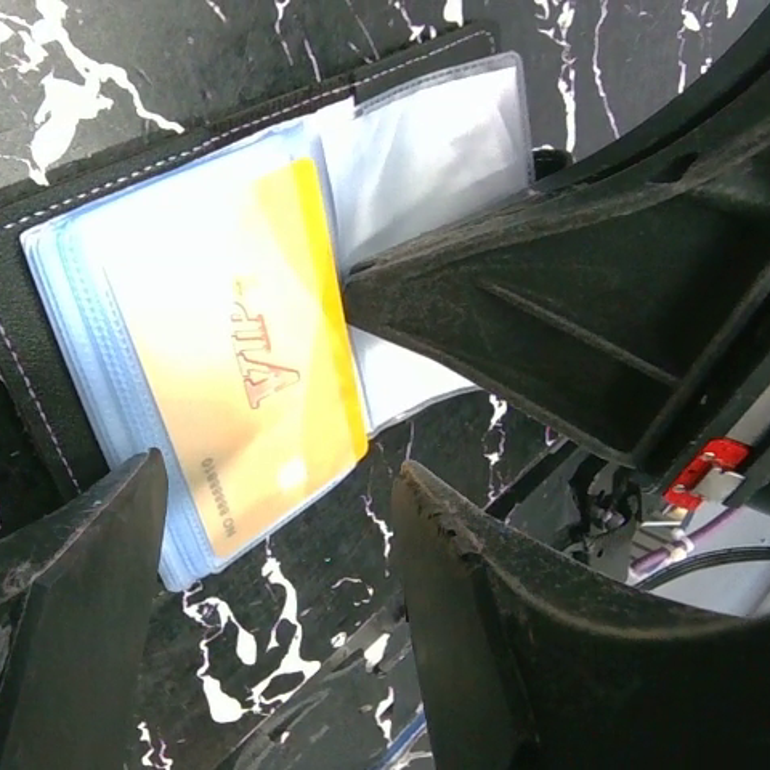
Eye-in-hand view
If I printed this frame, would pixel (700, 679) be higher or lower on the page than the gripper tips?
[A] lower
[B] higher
A
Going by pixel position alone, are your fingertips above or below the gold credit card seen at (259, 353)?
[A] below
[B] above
A
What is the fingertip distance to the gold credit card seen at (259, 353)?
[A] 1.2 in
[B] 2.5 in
A
